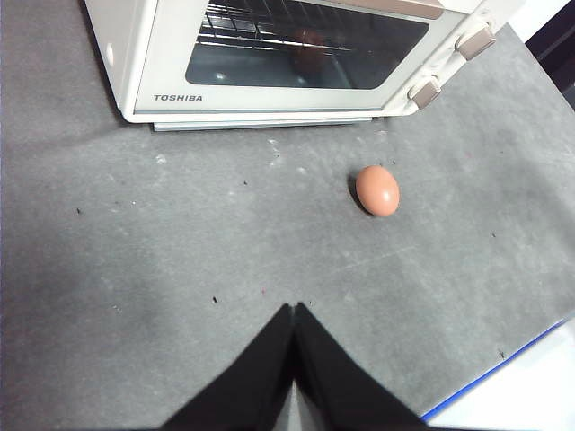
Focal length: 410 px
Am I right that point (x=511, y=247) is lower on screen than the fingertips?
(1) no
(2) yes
1

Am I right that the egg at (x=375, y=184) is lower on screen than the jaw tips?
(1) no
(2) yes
1

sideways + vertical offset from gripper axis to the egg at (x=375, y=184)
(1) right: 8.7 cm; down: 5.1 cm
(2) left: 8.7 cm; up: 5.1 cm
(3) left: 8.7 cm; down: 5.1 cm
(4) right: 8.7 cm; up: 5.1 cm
1

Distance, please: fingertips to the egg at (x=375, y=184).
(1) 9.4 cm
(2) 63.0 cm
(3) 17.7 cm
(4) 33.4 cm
4

